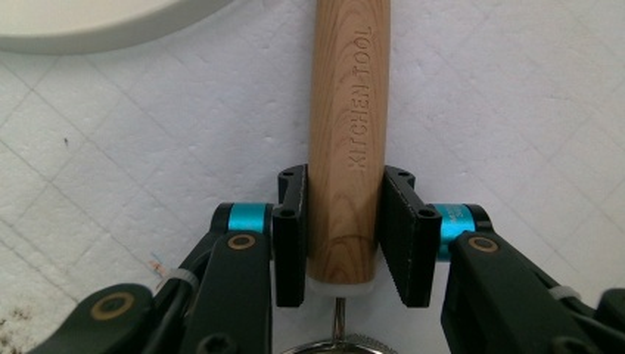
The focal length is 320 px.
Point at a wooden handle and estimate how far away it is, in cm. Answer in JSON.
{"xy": [353, 33], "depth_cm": 8.4}
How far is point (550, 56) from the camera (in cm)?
10.7
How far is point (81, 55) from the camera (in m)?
0.105
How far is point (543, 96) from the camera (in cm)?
10.8
